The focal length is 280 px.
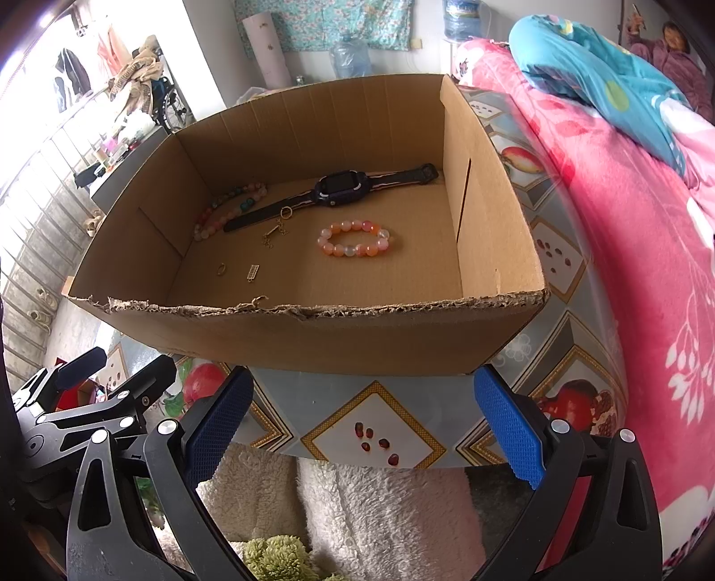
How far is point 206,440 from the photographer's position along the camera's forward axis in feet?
0.213

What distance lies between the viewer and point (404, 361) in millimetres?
134

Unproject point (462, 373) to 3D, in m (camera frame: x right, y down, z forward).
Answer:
(0.063, 0.051, 0.165)

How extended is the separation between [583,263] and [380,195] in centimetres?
20.8

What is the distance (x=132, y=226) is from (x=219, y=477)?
24.2 cm

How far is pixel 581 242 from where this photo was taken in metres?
0.205

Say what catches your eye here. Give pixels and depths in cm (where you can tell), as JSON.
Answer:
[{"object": "pink floral blanket", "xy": [648, 268]}, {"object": "gold ring", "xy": [221, 268]}, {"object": "gold chain", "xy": [267, 240]}, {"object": "pink-orange bead bracelet", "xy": [355, 238]}, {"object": "open cardboard box", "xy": [313, 340], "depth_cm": 10.9}, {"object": "long pink bead necklace", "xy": [224, 210]}]

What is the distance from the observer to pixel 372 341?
0.103 metres

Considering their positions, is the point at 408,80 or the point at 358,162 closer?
the point at 408,80

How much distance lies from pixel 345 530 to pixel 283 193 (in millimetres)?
325

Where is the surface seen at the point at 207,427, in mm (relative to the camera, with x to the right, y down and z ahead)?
(-48, 40, 66)

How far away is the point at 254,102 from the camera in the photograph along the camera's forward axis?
19.7 centimetres

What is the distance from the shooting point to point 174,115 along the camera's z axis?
139.8cm

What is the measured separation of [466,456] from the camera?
0.474ft

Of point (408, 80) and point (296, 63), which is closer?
point (408, 80)

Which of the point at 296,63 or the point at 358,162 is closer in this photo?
the point at 358,162

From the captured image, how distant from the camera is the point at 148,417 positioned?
182 mm

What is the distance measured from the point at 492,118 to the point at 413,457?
0.436 meters
